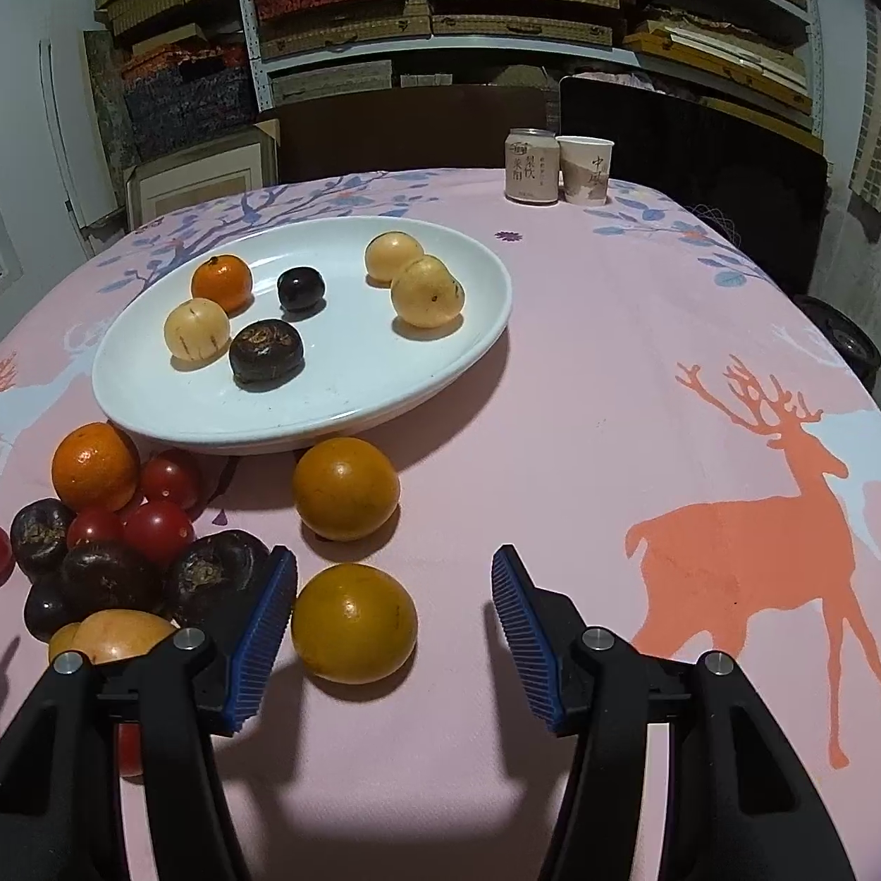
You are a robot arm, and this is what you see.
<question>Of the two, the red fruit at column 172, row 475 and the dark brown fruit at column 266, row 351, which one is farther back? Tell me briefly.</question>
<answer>Probably the dark brown fruit.</answer>
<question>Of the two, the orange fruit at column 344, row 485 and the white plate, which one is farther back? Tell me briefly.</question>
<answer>Probably the white plate.</answer>
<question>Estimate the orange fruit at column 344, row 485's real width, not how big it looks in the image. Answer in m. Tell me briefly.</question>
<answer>I'd say 0.037 m.</answer>
